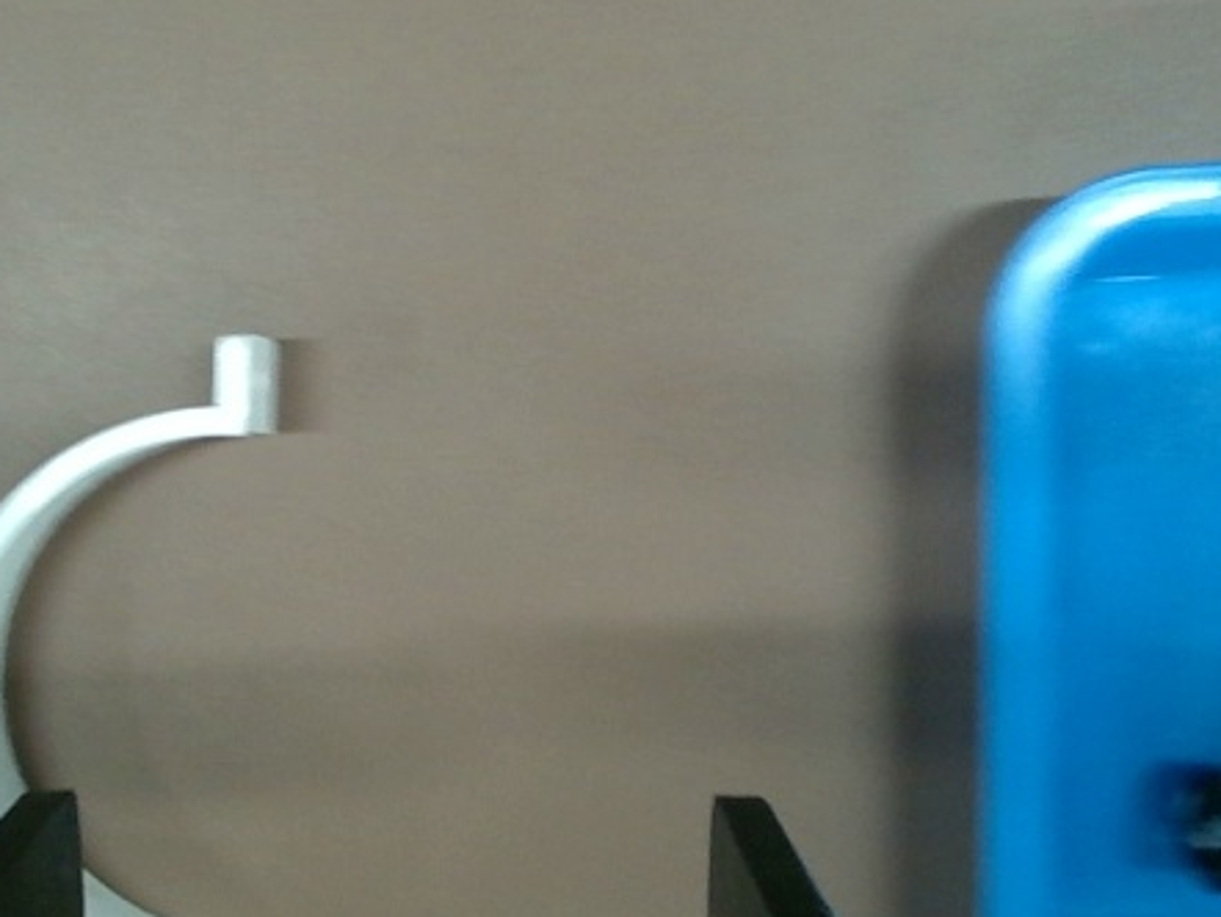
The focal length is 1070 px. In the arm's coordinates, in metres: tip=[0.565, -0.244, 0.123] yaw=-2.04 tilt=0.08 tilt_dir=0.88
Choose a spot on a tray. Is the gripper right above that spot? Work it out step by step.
Tray: at (1145, 603)
Going straight down, the gripper lands at: (461, 640)
Gap right in the image ≈ 0.179 m
Gap up in the image ≈ 0.009 m
Image right, in the arm's axes = (cos(yaw), sin(yaw)) = (cos(-2.04), sin(-2.04)) = (-0.452, -0.892)
Image up, in the arm's axes = (-sin(yaw), cos(yaw)) = (0.892, -0.452)
Move = gap right × image right + gap up × image up = 0.179 × (-0.452, -0.892) + 0.009 × (0.892, -0.452) = (-0.073, -0.164) m
New position = tip + move = (0.565, -0.244) + (-0.073, -0.164) = (0.492, -0.408) m
Length of the move = √((-0.073)² + (-0.164)²) = 0.180 m
Lined up (within 0.02 m)? 0.180 ≥ 0.02, so no
